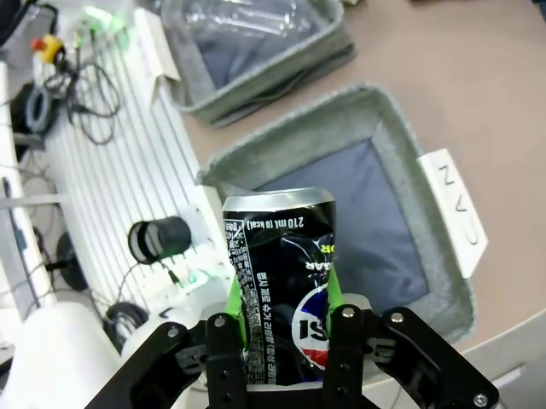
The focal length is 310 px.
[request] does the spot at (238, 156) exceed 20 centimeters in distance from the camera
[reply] Yes
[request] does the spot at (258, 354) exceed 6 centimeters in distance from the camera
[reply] Yes
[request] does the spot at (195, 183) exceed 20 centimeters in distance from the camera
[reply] Yes
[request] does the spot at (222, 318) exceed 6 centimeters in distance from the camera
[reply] Yes
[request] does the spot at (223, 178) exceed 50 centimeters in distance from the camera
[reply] No
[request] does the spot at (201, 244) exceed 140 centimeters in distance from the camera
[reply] No
